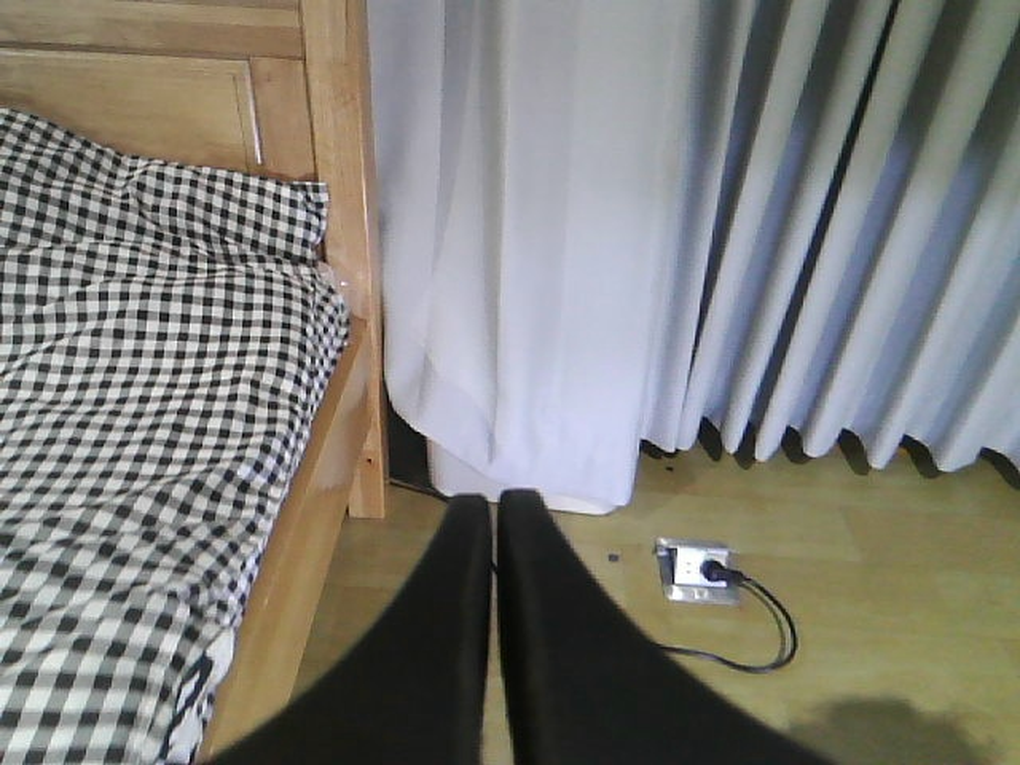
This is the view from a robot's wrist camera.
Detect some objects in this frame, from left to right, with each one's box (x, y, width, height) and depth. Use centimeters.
- wooden bed frame: [0, 0, 386, 757]; 93.6 cm
- black white checkered bedsheet: [0, 108, 347, 655]; 81.2 cm
- white curtain: [370, 0, 650, 512]; 109.3 cm
- silver power socket box: [655, 537, 85, 69]; 126.3 cm
- black power cable: [657, 559, 141, 115]; 125.1 cm

